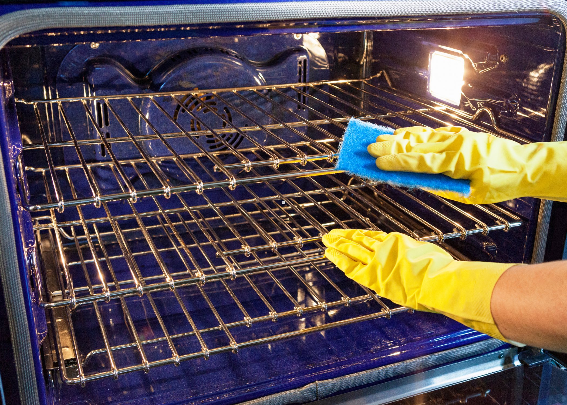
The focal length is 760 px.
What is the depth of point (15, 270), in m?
0.782
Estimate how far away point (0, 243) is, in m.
0.768
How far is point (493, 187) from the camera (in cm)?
92.3
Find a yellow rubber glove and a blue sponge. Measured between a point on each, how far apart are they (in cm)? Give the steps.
Yellow rubber glove: at (418, 275), depth ≈ 89.1 cm
Blue sponge: at (370, 170), depth ≈ 90.9 cm
Difference in the image plane ≈ 13.5 cm
Depth difference = 90.9 − 89.1 = 1.8 cm
Distance = √(difference in the image plane² + depth difference²) = √(13.5² + 1.8²) = 13.6 cm
